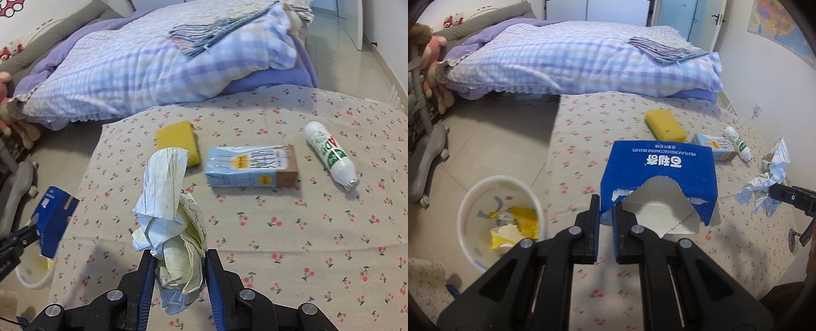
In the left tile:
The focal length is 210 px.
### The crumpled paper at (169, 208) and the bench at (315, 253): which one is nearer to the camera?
crumpled paper

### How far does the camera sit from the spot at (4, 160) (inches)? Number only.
34.6

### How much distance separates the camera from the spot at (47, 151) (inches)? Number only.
47.1

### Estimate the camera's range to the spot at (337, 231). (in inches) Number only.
8.4

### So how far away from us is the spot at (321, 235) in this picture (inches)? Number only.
8.5

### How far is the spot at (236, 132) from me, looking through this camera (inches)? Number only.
13.8

